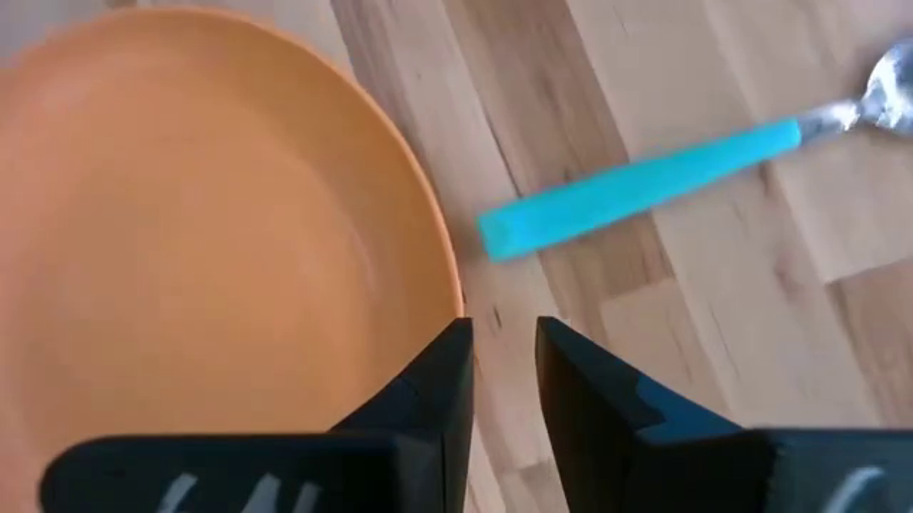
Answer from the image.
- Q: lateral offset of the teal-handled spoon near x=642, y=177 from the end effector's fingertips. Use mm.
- right by 52 millimetres
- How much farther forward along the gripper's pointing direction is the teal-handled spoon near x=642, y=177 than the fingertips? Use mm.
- about 68 millimetres
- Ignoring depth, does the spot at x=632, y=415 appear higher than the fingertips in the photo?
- no
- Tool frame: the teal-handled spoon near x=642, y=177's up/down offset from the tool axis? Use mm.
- up by 25 millimetres
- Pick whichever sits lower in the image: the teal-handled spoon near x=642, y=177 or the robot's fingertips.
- the robot's fingertips
